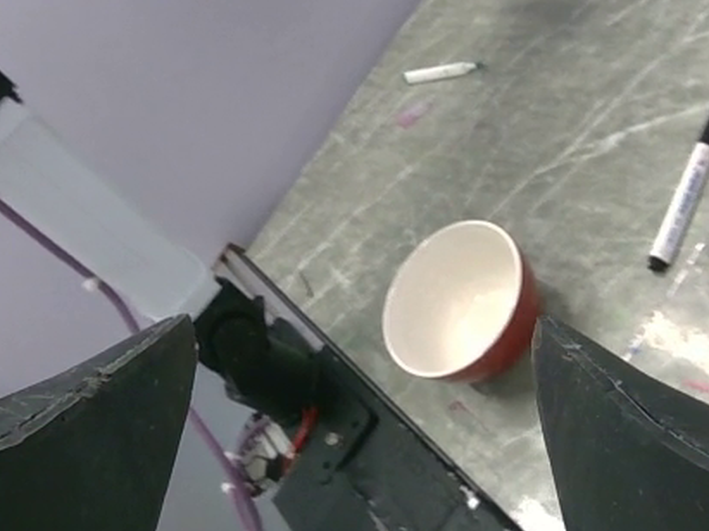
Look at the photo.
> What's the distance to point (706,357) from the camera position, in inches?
15.0 inches
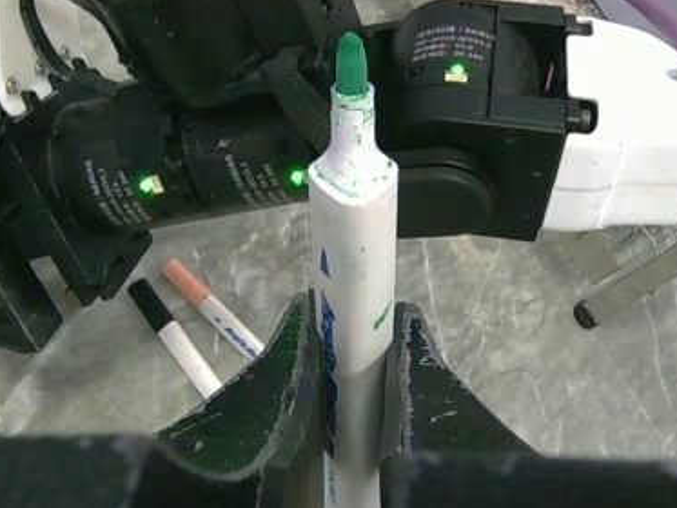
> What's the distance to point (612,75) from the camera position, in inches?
8.9 inches
